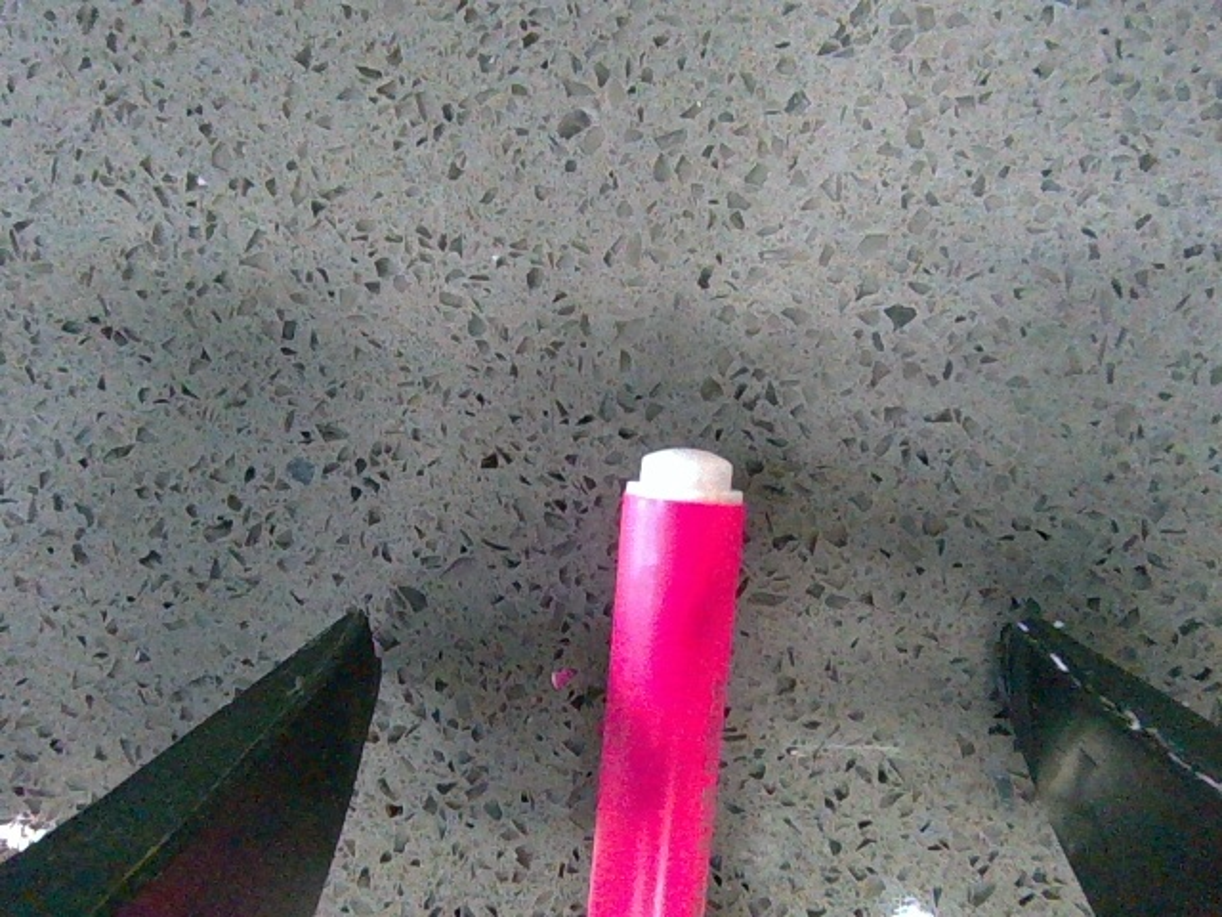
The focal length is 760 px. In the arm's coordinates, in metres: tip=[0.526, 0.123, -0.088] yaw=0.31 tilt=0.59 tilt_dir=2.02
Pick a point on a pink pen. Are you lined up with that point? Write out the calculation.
Pink pen: pixel (680, 526)
Where the gripper would land: (672, 638)
Error right in the image ≈ 0.001 m
Error up in the image ≈ 0.016 m
Image right, in the arm's axes = (cos(yaw), sin(yaw)) = (cos(0.31), sin(0.31)) = (0.952, 0.305)
Image up, in the arm's axes = (-sin(yaw), cos(yaw)) = (-0.305, 0.952)
Move = error right * image right + error up * image up = 0.001 * (0.952, 0.305) + 0.016 * (-0.305, 0.952) = (-0.004, 0.016) m
Goal = tip + move = (0.526, 0.123) + (-0.004, 0.016) = (0.522, 0.139) m
Distance to move = sqrt((-0.004)^2 + 0.016^2) = 0.016 m
Lined up (within 0.02 m)? 0.016 < 0.02, so yes
